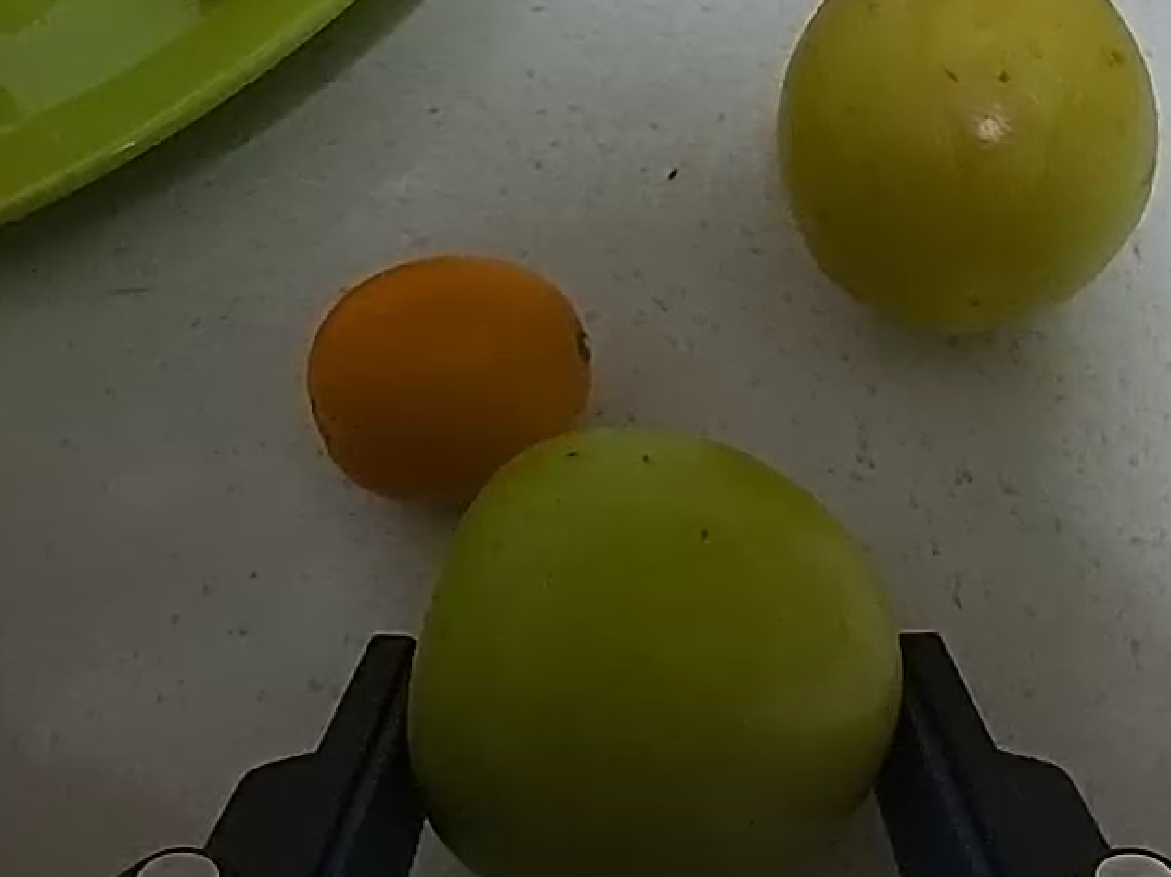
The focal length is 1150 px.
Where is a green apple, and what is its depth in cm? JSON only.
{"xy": [657, 666], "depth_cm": 9.1}
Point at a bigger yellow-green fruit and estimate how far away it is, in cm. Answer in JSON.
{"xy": [967, 132], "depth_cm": 12.4}
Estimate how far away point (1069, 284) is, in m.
0.13
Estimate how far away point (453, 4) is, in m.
0.21
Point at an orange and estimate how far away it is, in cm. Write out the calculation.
Location: (448, 373)
Edges: (327, 454), (558, 289)
Size in the image = sqrt((558 - 327)^2 + (454 - 289)^2) = 284 px
Physical size: about 3.5 cm
Distance = focal length * physical size / size in the image = 1150 * 3.5 / 284 = 14.2 cm
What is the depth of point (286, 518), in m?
0.15
